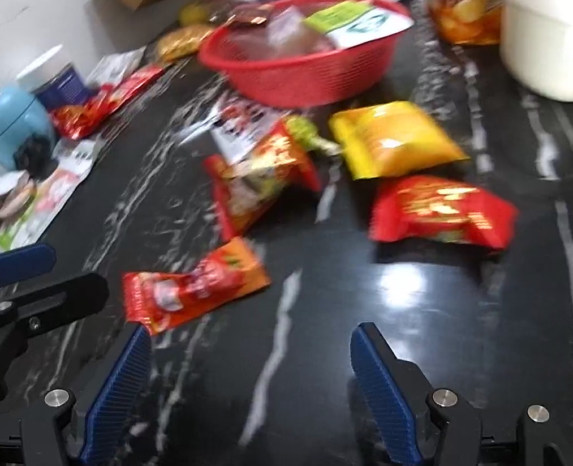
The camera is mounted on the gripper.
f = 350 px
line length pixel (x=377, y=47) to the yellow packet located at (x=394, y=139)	8 cm
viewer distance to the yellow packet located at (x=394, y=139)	18 cm
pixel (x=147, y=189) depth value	26 cm
